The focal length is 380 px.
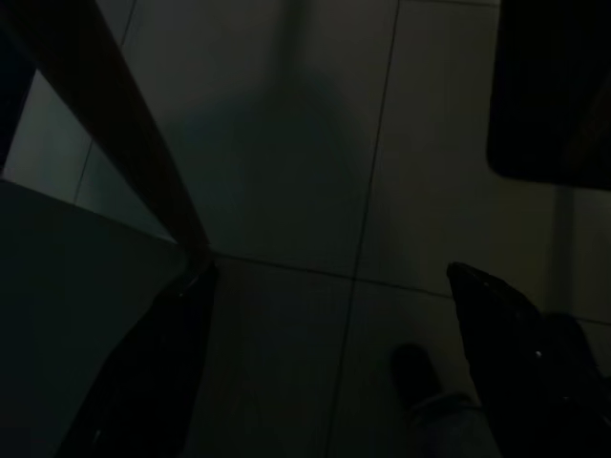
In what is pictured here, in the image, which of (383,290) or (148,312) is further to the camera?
(383,290)

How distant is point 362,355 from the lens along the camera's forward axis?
64.6 cm

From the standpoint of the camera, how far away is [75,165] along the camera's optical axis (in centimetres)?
78.2

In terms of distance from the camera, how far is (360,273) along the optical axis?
0.668 meters

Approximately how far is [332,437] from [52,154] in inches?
30.88

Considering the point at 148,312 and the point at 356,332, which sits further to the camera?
the point at 356,332

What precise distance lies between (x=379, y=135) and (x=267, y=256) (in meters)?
0.305

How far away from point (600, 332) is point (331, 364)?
0.443 meters

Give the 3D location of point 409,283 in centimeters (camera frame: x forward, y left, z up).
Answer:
(65.8, -17.9, -9.2)

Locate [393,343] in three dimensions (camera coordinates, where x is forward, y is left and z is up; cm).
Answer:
(64.5, -14.9, -19.2)

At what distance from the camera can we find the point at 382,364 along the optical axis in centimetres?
64.0

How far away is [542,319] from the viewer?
7.8cm

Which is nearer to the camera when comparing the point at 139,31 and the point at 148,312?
the point at 148,312

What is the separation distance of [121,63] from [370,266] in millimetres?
510

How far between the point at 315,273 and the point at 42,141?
0.644 meters

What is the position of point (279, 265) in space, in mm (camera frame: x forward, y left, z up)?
(683, 47, -62)

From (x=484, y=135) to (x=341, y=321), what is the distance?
0.423m

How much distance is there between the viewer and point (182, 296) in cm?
8.7

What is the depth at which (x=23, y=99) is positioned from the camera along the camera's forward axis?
0.815 meters

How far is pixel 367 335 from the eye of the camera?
65.2 centimetres

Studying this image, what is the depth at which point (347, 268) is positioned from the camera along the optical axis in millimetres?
672
